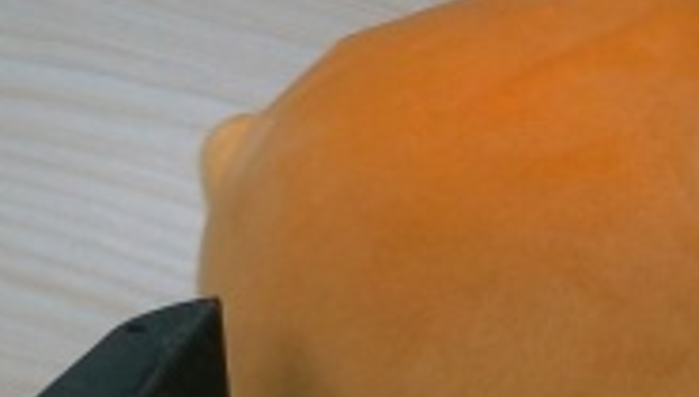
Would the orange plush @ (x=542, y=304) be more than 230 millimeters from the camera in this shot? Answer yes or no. No.
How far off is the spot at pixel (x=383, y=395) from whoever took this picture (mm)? Maybe 97 millimeters.
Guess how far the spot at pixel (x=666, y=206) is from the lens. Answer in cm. Roughly 9.5 centimeters from the viewpoint.
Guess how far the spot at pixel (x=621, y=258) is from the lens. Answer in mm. Close to 94 millimeters.
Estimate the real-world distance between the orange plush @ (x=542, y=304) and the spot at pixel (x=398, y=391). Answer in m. The distance is about 0.020 meters.
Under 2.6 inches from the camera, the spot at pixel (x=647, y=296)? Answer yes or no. No.
